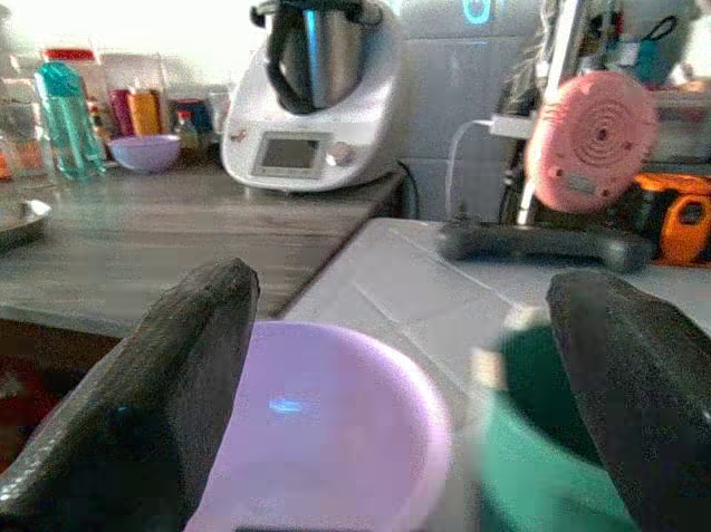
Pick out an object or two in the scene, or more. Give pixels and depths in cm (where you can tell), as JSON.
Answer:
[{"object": "green cup", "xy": [534, 445], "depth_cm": 11.8}, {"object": "lilac bowl", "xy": [324, 422]}]

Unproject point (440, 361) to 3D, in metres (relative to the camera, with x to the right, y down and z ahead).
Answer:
(0.058, 0.066, 0.309)

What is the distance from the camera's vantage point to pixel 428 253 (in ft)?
1.645

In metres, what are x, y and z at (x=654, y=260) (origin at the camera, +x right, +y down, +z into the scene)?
(0.305, -0.006, 0.459)

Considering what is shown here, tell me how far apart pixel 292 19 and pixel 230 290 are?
679 millimetres

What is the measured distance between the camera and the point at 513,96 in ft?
2.312

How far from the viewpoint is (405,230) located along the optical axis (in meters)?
0.579

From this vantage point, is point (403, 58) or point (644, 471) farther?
point (403, 58)

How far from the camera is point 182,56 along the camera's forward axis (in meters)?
1.027

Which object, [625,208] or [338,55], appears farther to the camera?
[338,55]

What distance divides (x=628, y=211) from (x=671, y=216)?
1.67 inches

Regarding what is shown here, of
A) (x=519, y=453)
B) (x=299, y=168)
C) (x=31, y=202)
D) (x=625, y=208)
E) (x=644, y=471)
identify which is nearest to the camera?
(x=644, y=471)

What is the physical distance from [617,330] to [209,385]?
0.220ft

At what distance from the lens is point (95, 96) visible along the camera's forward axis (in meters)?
1.063

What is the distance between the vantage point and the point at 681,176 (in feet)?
1.521

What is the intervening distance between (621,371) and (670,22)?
81.2 cm

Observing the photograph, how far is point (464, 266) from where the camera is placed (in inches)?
18.39

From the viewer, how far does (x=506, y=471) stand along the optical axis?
130mm
